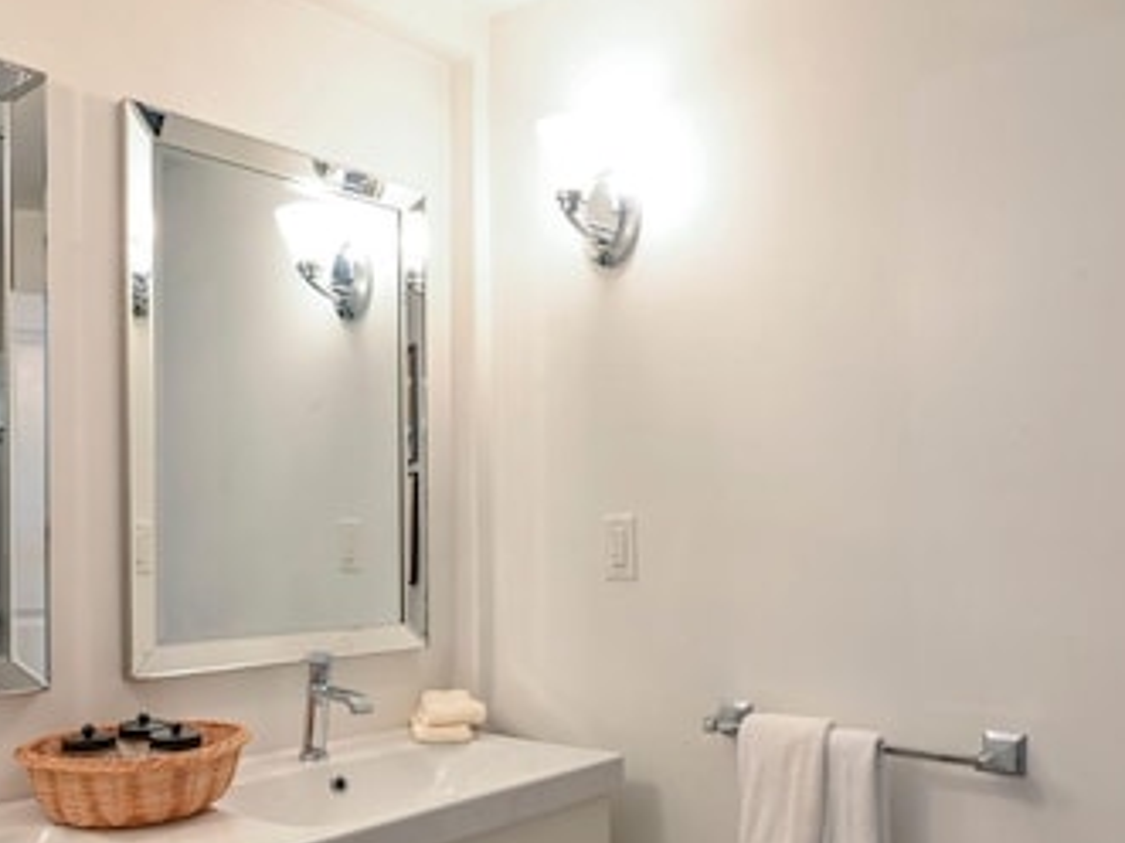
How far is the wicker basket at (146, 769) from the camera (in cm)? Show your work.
Edges: (18, 762), (248, 740)
Real span ≈ 30.9 cm
Apparent span = √((248 - 18)² + (762 - 740)²) = 231 px
Focal length ≈ 1160 px
Depth = focal length × real span / apparent span = 1160 × 30.9 / 231 = 155.2 cm
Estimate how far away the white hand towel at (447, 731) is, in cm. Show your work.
Edges: (410, 732), (476, 733)
Real span ≈ 12.6 cm
Apparent span = √((476 - 410)² + (733 - 732)²) = 66 px
Depth = focal length × real span / apparent span = 1160 × 12.6 / 66 = 221.5 cm
